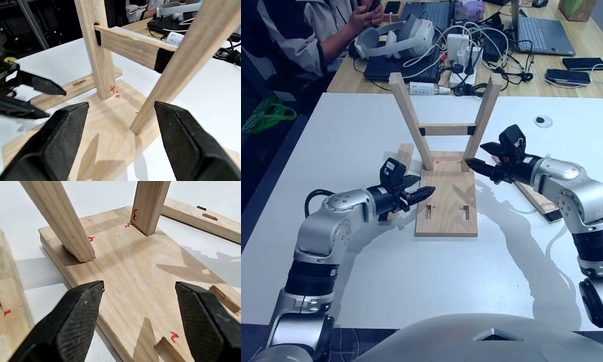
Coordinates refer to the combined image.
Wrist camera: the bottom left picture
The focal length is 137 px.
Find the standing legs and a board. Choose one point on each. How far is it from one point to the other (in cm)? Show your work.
Standing legs: at (152, 195), depth ~ 15.6 cm
Board: at (132, 273), depth ~ 14.5 cm
Offset in the image plane ~ 9.1 cm
Depth offset = 15.6 - 14.5 = 1.1 cm
Total distance = sqrt(offset in the image plane**2 + depth offset**2) = sqrt(9.1**2 + 1.1**2) = 9.2 cm
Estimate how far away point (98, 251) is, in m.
0.153
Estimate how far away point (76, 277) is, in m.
0.128
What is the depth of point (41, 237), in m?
0.155
